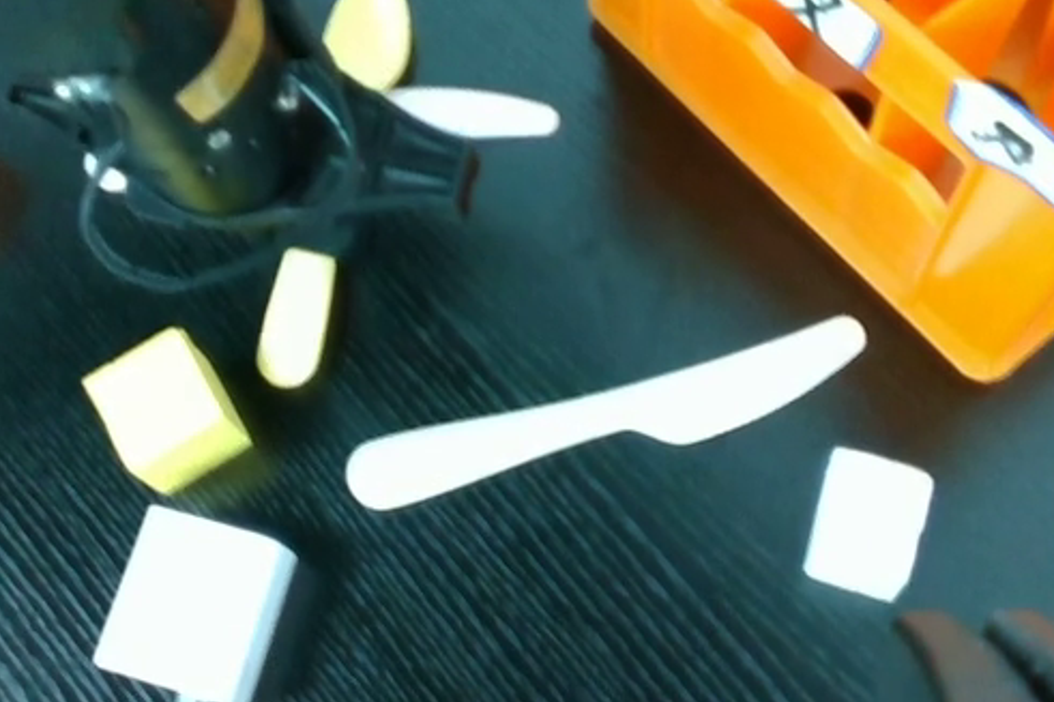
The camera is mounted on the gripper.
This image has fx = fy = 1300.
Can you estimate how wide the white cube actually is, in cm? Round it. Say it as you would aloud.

Three centimetres.

